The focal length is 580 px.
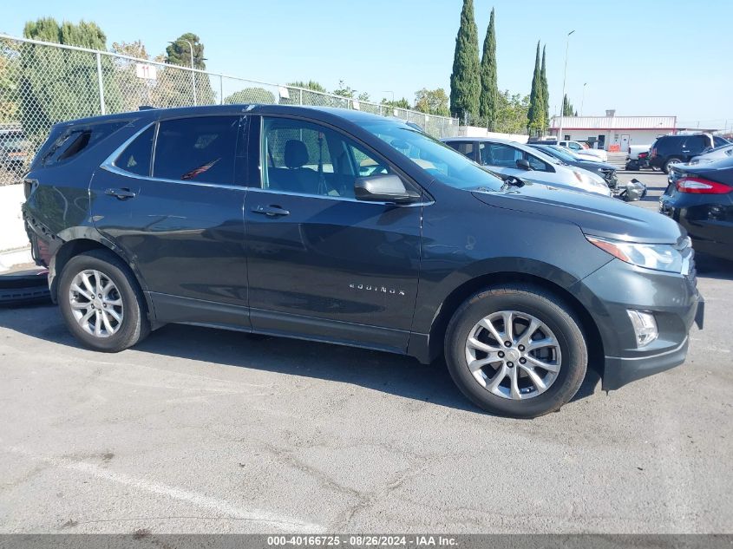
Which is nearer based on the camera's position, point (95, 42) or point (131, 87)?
point (131, 87)

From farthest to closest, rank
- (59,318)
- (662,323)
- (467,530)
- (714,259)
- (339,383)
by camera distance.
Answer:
(714,259)
(59,318)
(339,383)
(662,323)
(467,530)

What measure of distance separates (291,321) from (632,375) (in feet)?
7.21

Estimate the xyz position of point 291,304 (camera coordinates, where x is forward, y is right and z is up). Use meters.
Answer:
(4.03, -0.52, -0.21)

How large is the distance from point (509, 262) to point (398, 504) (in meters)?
1.50

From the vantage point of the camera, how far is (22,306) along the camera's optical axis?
5.93 meters

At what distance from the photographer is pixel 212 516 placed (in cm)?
271

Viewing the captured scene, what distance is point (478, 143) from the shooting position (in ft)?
34.9

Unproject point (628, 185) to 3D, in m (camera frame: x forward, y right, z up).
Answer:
(9.62, 4.32, 1.47)

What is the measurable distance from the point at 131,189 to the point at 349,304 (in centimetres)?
195

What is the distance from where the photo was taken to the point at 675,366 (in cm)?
353

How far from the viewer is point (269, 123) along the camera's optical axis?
419cm

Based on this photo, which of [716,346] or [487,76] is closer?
[716,346]

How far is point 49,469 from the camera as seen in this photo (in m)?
3.10

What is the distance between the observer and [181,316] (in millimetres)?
4418

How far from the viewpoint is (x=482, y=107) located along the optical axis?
52.6 meters

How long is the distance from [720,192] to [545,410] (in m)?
4.72

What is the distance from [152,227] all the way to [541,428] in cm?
304

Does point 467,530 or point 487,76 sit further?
point 487,76

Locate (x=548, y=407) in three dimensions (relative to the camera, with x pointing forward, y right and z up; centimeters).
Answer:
(353, 110, -80)

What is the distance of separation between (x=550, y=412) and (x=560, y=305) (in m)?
0.69

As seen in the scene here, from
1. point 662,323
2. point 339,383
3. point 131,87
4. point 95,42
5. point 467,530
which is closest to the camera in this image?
point 467,530

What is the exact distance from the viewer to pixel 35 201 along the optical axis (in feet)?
16.0
